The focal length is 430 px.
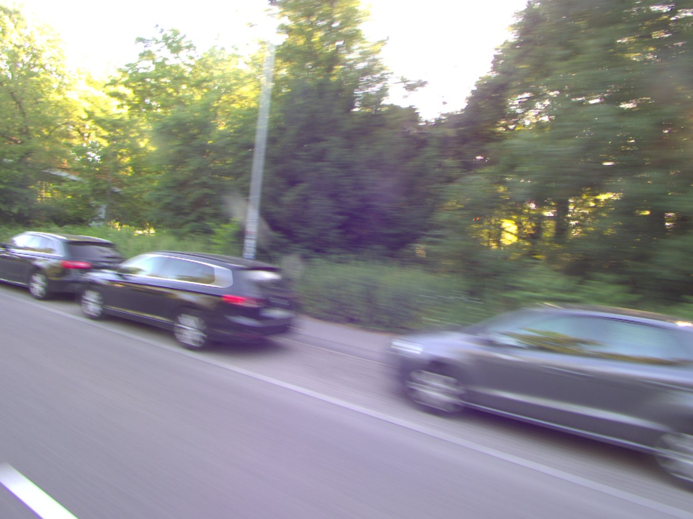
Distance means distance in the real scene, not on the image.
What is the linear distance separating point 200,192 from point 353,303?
861cm

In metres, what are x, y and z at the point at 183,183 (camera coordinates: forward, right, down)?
(17.44, -6.64, -2.99)

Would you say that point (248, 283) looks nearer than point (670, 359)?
No

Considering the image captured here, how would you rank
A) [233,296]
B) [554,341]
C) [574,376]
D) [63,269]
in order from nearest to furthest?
[574,376], [554,341], [233,296], [63,269]

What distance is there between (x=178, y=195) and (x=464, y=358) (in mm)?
14554

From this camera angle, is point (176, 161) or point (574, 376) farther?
point (176, 161)

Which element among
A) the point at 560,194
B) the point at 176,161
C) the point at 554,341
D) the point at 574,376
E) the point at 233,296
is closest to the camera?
the point at 574,376

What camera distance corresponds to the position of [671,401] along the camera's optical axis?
386cm

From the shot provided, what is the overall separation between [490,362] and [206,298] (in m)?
4.19

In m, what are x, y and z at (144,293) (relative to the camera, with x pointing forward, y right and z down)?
(7.17, -3.40, 0.55)

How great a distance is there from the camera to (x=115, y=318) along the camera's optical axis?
8504 millimetres

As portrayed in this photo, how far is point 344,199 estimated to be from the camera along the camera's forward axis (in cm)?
1238

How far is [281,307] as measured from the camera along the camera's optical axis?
6924 mm

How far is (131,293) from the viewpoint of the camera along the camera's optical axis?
7333 mm

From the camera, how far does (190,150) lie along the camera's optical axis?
53.3ft

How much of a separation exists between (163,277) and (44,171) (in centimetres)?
2584

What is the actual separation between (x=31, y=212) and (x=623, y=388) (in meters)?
28.4

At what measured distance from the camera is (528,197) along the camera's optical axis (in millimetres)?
12831

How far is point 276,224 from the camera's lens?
560 inches

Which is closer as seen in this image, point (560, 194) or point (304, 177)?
point (560, 194)

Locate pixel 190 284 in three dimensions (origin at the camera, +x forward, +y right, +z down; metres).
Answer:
(6.82, -2.50, 0.39)

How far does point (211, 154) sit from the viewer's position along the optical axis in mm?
17191

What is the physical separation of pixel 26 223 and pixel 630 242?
2860cm
